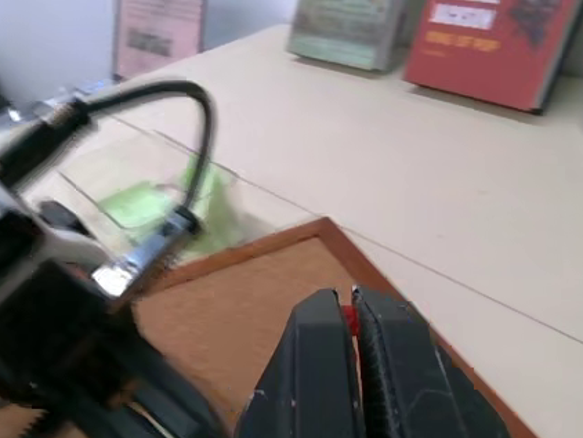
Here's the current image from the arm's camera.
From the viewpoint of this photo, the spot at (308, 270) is 375 mm away.
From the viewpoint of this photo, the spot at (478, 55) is 575 mm away.
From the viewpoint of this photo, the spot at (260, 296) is 358 mm away.
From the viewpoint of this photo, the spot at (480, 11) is 575 mm away.
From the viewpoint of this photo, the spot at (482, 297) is 349 mm away.
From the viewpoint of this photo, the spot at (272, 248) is 398 mm away.
